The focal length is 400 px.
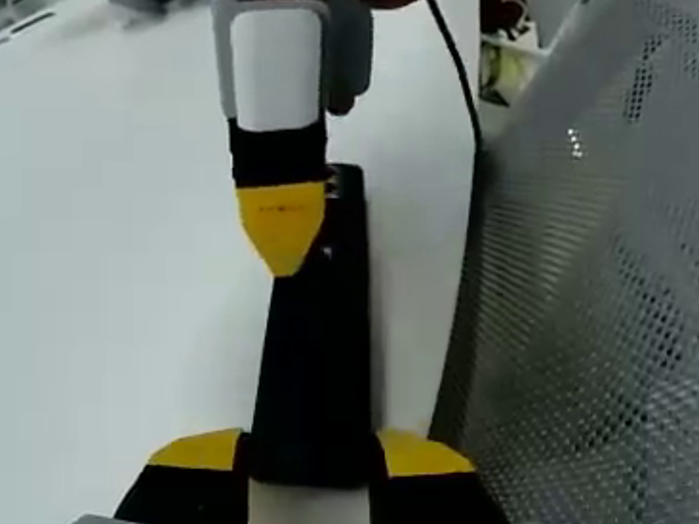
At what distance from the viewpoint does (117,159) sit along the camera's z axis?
0.748 feet

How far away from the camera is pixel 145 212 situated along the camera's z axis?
0.20m

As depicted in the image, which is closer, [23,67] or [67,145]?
[67,145]

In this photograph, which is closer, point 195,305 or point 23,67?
point 195,305

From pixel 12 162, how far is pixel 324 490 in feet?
1.03

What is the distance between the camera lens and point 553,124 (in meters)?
0.18

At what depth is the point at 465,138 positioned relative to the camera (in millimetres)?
256

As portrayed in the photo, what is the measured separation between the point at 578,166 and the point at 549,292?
0.190 ft

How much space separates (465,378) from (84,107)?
13.93 inches

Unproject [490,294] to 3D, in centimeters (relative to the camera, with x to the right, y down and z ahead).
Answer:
(6.6, 1.6, 18.1)

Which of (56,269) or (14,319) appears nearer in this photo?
(14,319)

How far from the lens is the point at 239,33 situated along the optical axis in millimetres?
73

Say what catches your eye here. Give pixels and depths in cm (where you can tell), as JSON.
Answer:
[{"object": "long black remote control", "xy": [313, 332], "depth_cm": 14.1}, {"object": "black cable", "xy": [463, 84]}, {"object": "white table", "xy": [27, 275], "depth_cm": 16.3}]

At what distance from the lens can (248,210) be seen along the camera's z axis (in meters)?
0.12

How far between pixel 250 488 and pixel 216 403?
0.04 m

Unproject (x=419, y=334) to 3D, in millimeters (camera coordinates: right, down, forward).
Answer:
(28, 29, 159)

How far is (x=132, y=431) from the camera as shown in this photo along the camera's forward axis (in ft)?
0.40

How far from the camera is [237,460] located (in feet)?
0.27
